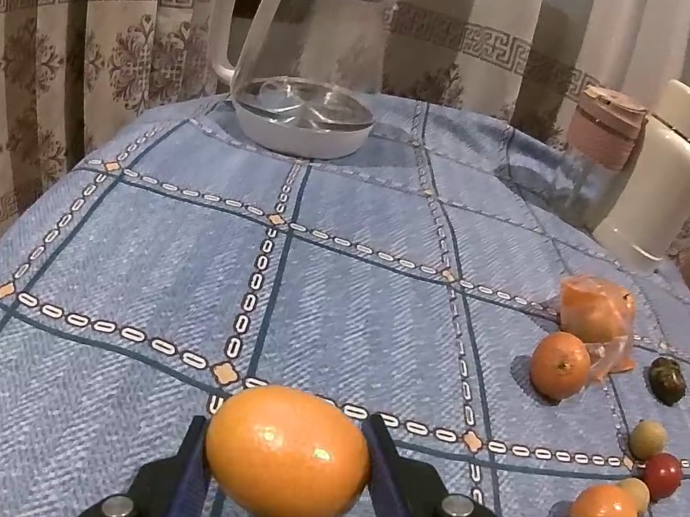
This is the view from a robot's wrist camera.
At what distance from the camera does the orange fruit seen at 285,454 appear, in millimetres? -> Maybe 96 mm.
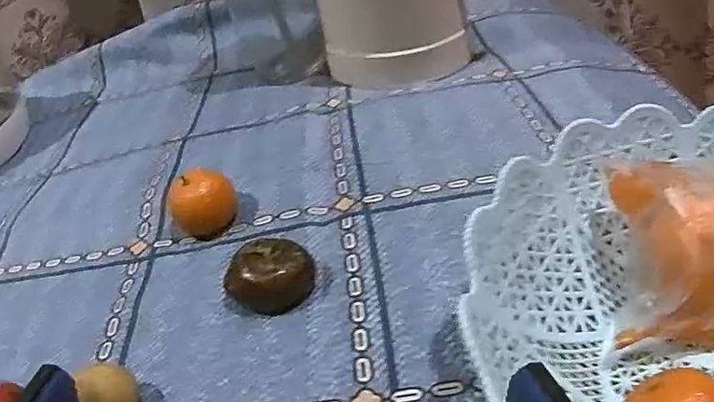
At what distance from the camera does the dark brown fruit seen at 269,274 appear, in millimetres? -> Maybe 262 mm.
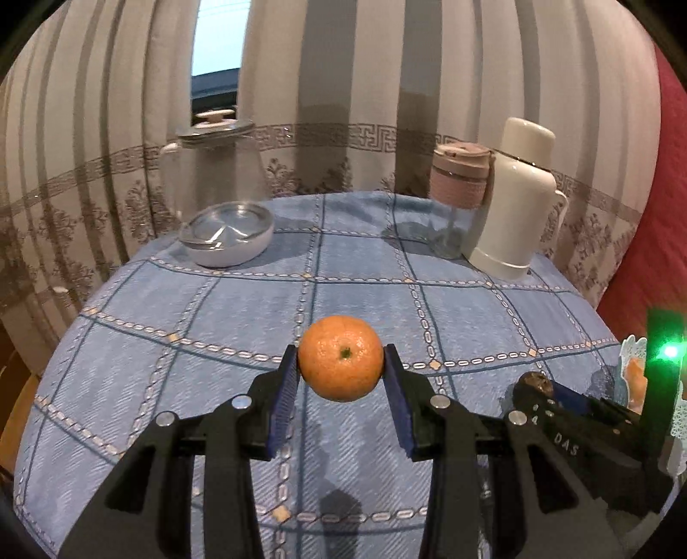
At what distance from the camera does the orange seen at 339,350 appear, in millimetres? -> Maybe 104 mm.
